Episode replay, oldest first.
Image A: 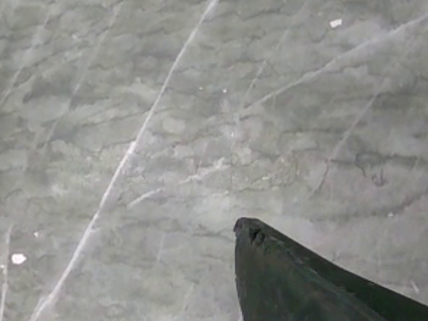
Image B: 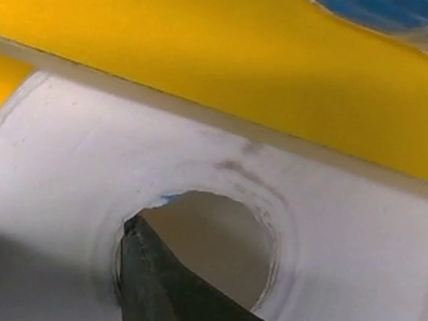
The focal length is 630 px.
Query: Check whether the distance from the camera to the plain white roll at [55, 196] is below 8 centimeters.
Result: No
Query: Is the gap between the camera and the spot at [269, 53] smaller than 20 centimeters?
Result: Yes
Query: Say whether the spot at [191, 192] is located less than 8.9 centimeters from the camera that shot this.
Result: No
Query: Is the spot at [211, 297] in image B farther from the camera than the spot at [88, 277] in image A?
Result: No
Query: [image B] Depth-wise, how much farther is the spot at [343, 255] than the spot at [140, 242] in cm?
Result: 3.3 centimeters
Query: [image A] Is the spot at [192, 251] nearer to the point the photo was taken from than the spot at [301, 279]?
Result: No
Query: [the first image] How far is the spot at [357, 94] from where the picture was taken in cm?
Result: 24.5 centimeters
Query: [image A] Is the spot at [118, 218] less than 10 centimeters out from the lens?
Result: No
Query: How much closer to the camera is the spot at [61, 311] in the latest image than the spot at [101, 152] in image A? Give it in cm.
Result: 13.6 centimeters
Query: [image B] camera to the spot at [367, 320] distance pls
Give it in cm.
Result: 15.8 centimeters
